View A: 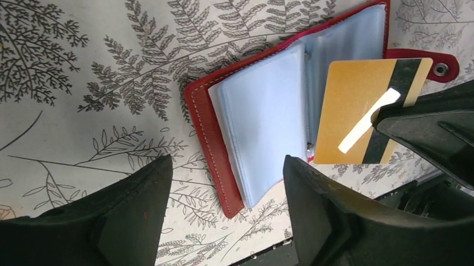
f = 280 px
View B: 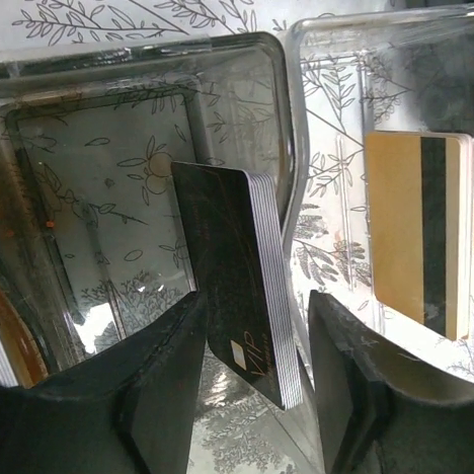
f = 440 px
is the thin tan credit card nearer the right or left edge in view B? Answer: right
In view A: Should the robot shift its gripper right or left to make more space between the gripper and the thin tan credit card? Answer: left
